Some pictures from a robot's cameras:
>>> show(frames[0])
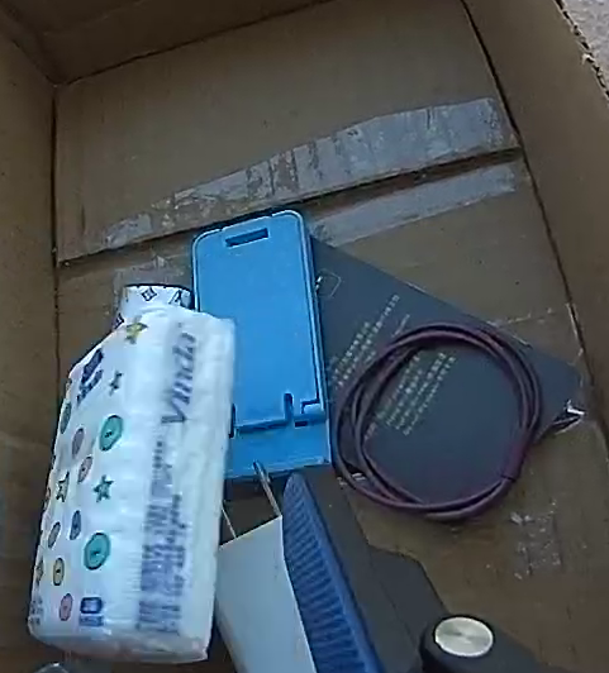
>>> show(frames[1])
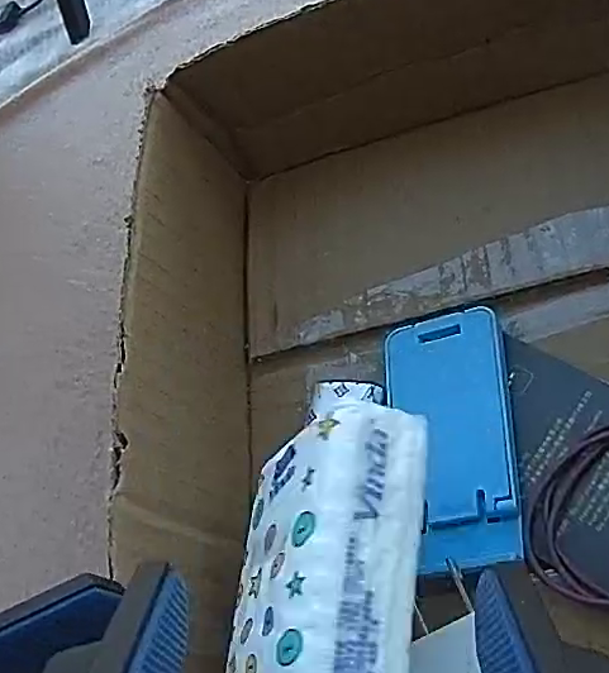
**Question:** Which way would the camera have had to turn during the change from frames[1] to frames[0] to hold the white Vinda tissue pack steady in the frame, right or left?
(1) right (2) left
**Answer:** 2

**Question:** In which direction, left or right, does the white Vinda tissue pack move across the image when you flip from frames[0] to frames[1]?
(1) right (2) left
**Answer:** 1

